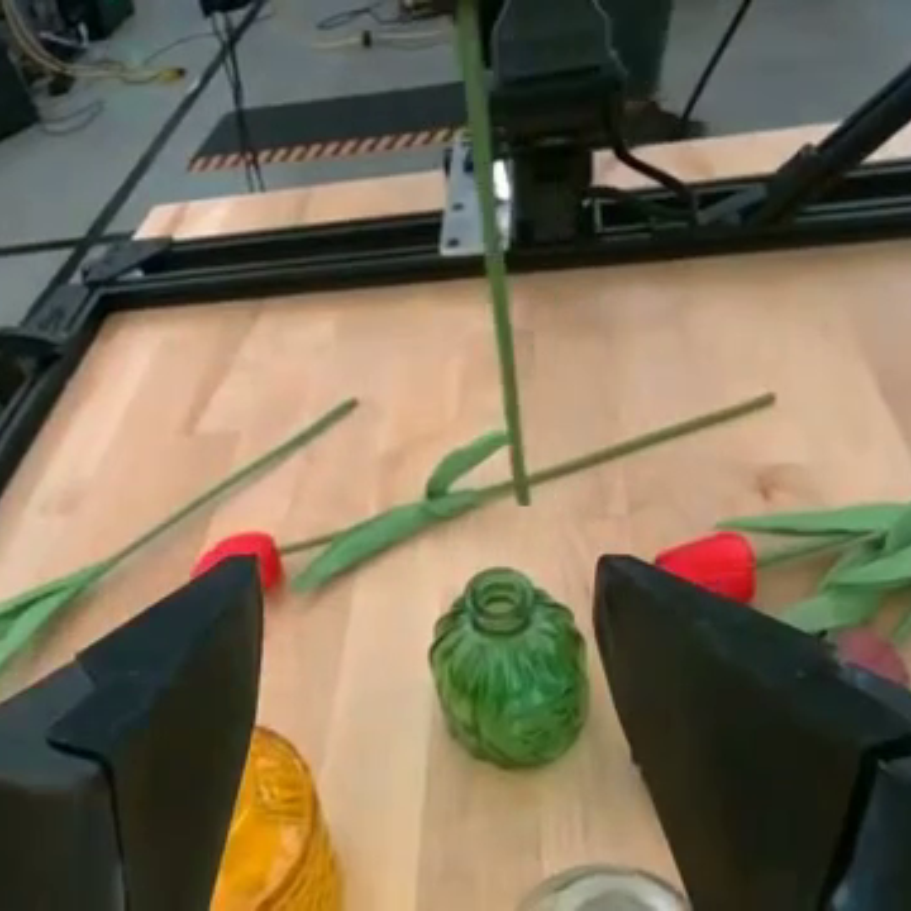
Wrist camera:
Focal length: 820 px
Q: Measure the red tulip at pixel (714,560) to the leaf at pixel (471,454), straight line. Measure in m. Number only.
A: 0.131
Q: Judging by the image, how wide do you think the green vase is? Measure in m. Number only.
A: 0.060
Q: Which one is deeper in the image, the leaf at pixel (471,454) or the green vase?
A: leaf
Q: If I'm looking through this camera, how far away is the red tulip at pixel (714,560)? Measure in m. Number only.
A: 0.364
